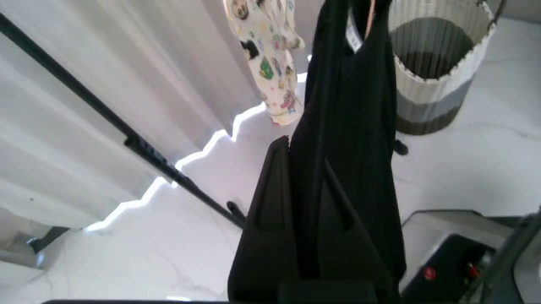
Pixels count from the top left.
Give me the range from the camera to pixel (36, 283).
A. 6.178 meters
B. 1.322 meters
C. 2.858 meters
B
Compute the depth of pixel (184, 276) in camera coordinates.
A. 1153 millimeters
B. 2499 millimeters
A
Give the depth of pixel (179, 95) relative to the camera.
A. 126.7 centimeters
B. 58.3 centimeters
A
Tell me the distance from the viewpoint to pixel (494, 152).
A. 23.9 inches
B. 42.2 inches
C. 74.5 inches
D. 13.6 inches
B
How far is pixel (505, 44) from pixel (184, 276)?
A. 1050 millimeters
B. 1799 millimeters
B
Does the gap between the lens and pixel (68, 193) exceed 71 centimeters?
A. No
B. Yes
B
